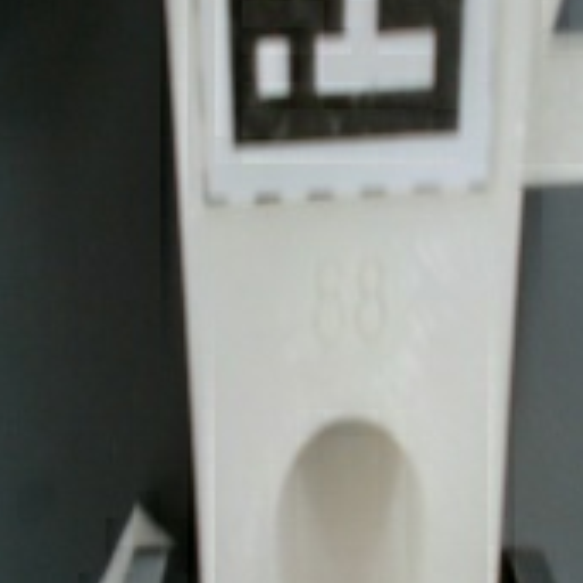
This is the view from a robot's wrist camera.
What's the depth of point column 25, row 39 in this frame in millimeters? Answer: 116
What's the depth of point column 5, row 90 in this frame in millimeters? Answer: 119
What's the depth of point column 69, row 492 in this frame in millimeters? Answer: 142
